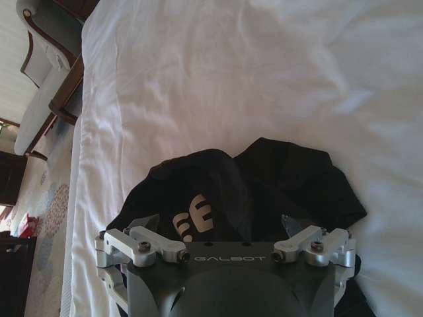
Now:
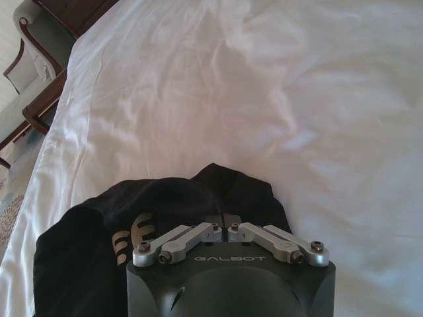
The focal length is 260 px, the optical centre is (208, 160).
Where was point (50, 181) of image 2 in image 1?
[95, 172]
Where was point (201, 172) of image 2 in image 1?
[249, 148]
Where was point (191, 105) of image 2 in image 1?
[224, 78]
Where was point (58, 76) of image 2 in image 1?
[74, 64]
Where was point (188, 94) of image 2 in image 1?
[218, 66]
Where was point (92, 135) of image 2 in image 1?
[126, 122]
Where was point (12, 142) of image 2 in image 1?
[44, 135]
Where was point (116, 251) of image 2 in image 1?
[181, 233]
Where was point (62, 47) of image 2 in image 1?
[68, 33]
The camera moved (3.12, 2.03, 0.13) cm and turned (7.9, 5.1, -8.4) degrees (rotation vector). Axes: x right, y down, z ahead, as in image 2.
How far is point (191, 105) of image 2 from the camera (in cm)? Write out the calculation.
In image 1: (224, 78)
Lens distortion: small
Corrected for the turn = (224, 78) rotated by (-7.9, -5.1, 8.4) degrees = (210, 118)
Disparity in x = 210 − 191 = 19 px
Pixels from centre = 210 − 208 = 2 px
Depth = (focal length × move right − pixels from centre × move ahead) / disparity = (260 × 3.12 − 2 × 0.13) / 19 = (811.2 − 0.26) / 19 = 810.94 / 19 = 42.7 cm
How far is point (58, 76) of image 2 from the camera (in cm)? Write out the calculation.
In image 1: (74, 64)
Lens distortion: small
Corrected for the turn = (74, 64) rotated by (-7.9, -5.1, 8.4) degrees = (64, 79)
Disparity in x = 64 − 58 = 6 px, too small to triangulate
Depth ≈ 140.3 cm
